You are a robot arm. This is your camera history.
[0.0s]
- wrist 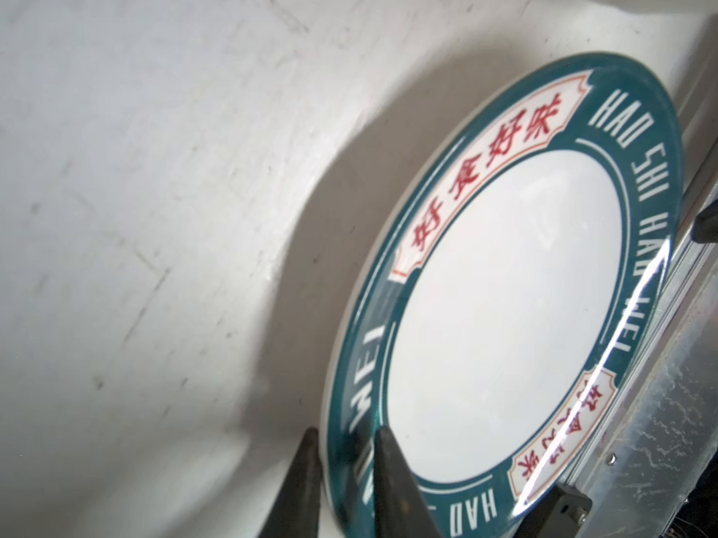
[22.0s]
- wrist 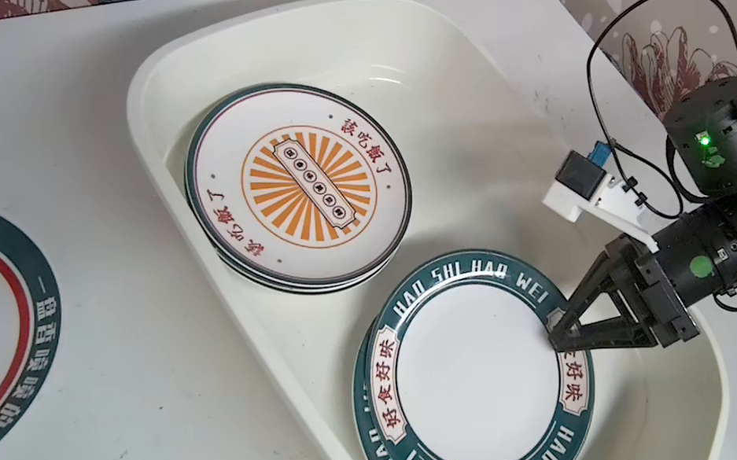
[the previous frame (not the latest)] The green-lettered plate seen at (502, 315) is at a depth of 4.8 inches.
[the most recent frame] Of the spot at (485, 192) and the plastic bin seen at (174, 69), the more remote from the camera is the spot at (485, 192).
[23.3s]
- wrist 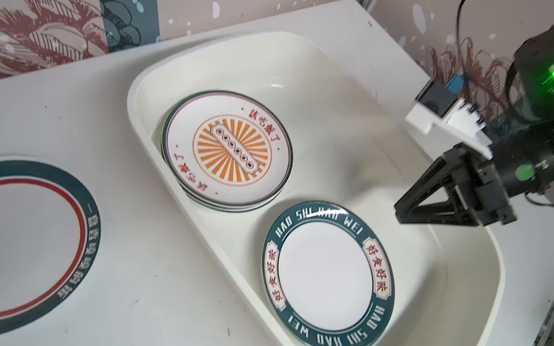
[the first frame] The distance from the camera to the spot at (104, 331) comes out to 2.4 inches.
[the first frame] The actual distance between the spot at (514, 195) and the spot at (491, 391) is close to 3.0 inches.
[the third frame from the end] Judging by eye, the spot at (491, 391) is 5.3 inches from the camera.
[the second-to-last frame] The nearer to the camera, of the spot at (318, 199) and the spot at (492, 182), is the spot at (318, 199).
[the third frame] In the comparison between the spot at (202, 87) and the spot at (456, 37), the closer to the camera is the spot at (202, 87).
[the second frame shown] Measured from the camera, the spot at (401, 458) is 15.1 inches away.
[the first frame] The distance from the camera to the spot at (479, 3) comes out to 3.1 inches.
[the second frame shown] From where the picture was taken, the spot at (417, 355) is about 16.9 inches away.
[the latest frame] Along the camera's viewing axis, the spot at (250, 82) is 20.4 inches out.
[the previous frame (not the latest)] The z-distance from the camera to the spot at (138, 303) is 15.5 inches.
